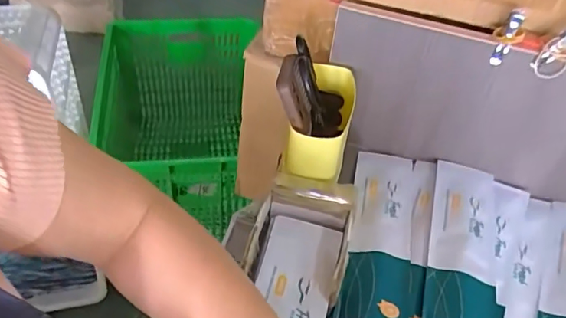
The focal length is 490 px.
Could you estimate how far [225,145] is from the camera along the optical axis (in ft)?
4.712

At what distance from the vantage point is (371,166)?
26.79 inches

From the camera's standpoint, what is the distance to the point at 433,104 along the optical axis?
2.053 feet

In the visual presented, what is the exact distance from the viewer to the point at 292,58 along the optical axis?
551mm

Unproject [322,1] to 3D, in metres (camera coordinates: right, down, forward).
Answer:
(0.050, -0.196, 0.619)

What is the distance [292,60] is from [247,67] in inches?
6.42

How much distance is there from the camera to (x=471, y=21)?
0.562 metres

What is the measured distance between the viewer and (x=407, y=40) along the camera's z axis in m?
0.568

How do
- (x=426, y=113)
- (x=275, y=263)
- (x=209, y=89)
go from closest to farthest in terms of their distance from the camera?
(x=275, y=263)
(x=426, y=113)
(x=209, y=89)

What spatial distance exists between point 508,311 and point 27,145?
18.73 inches

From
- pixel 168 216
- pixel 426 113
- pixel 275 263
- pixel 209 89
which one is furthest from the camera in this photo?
pixel 209 89

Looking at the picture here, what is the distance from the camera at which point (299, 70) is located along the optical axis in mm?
539

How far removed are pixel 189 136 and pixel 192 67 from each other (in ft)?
0.715

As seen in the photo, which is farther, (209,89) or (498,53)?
(209,89)

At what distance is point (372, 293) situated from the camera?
0.499 m

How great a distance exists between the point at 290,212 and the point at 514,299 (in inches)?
10.09

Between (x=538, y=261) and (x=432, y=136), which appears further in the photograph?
(x=432, y=136)

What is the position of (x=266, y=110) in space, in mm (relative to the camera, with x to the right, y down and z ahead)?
(-26, -73, 747)

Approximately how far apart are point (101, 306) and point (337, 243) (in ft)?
2.659

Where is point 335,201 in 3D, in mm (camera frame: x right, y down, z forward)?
(57, 47, 540)

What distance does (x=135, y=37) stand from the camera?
131.8cm

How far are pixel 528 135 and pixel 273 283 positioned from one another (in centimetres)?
35.8
